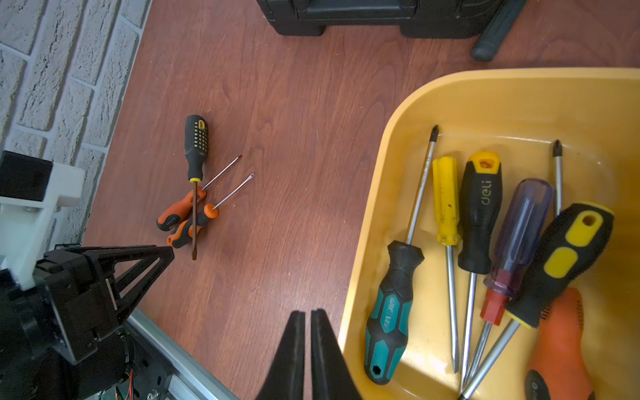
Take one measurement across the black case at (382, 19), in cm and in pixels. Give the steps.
Real size ~ 23.5 cm
Edge pixels: (266, 19), (490, 19)
Size in the image = 490 - 266 = 224 px
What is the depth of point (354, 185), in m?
0.234
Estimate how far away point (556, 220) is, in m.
0.149
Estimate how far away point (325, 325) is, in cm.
8.1
